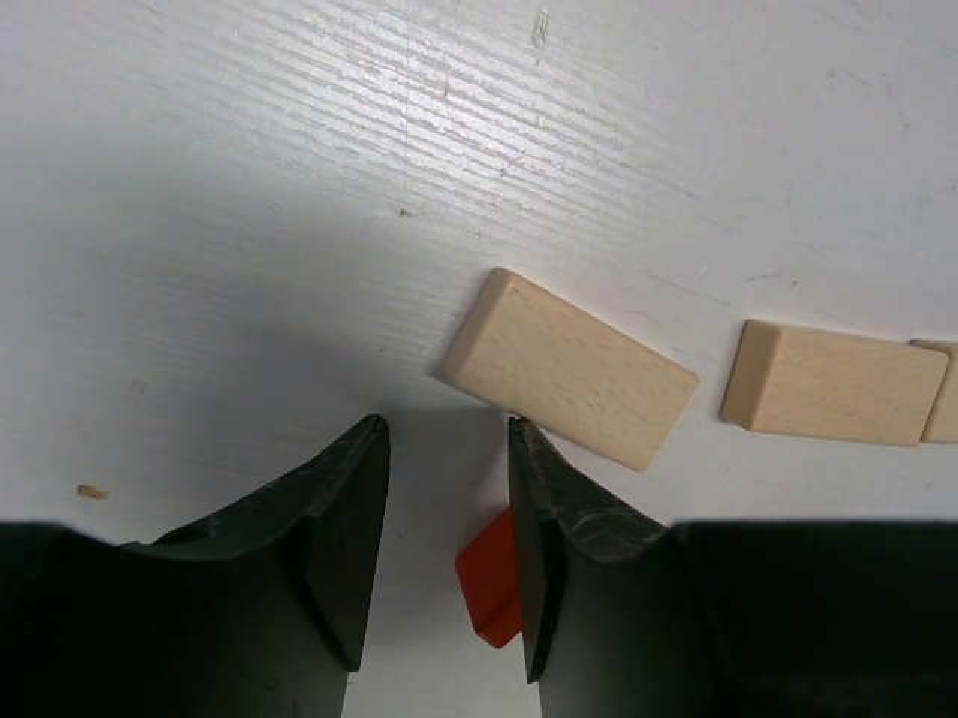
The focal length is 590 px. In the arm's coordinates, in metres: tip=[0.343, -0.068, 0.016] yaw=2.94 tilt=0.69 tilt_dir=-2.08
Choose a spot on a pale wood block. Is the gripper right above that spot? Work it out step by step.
Pale wood block: at (527, 352)
Going straight down, the gripper lands at: (442, 423)
Gap right in the image ≈ 0.019 m
Gap up in the image ≈ 0.021 m
Image right, in the arm's axes = (cos(yaw), sin(yaw)) = (cos(2.94), sin(2.94)) = (-0.980, 0.200)
Image up, in the arm's axes = (-sin(yaw), cos(yaw)) = (-0.200, -0.980)
Move = gap right · image right + gap up · image up = 0.019 · (-0.980, 0.200) + 0.021 · (-0.200, -0.980) = (-0.023, -0.017) m
New position = tip + move = (0.343, -0.068) + (-0.023, -0.017) = (0.320, -0.085) m
Length of the move = √((-0.023)² + (-0.017)²) = 0.029 m
Lined up (within 0.02 m)? 0.029 ≥ 0.02, so no
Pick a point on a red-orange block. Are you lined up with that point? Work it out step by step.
Red-orange block: at (487, 572)
Going straight down, the gripper lands at: (442, 423)
Gap right in the image ≈ 0.008 m
Gap up in the image ≈ -0.036 m
Image right, in the arm's axes = (cos(yaw), sin(yaw)) = (cos(2.94), sin(2.94)) = (-0.980, 0.200)
Image up, in the arm's axes = (-sin(yaw), cos(yaw)) = (-0.200, -0.980)
Move = gap right · image right + gap up · image up = 0.008 · (-0.980, 0.200) + (-0.036) · (-0.200, -0.980) = (-0.001, 0.037) m
New position = tip + move = (0.343, -0.068) + (-0.001, 0.037) = (0.342, -0.031) m
Length of the move = √((-0.001)² + 0.037²) = 0.037 m
Lined up (within 0.02 m)? 0.037 ≥ 0.02, so no
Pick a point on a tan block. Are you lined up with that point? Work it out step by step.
Tan block: at (943, 422)
Going straight down, the gripper lands at: (442, 423)
Gap right in the image ≈ 0.148 m
Gap up in the image ≈ -0.005 m
Image right, in the arm's axes = (cos(yaw), sin(yaw)) = (cos(2.94), sin(2.94)) = (-0.980, 0.200)
Image up, in the arm's axes = (-sin(yaw), cos(yaw)) = (-0.200, -0.980)
Move = gap right · image right + gap up · image up = 0.148 · (-0.980, 0.200) + (-0.005) · (-0.200, -0.980) = (-0.144, 0.035) m
New position = tip + move = (0.343, -0.068) + (-0.144, 0.035) = (0.199, -0.033) m
Length of the move = √((-0.144)² + 0.035²) = 0.148 m
Lined up (within 0.02 m)? 0.148 ≥ 0.02, so no
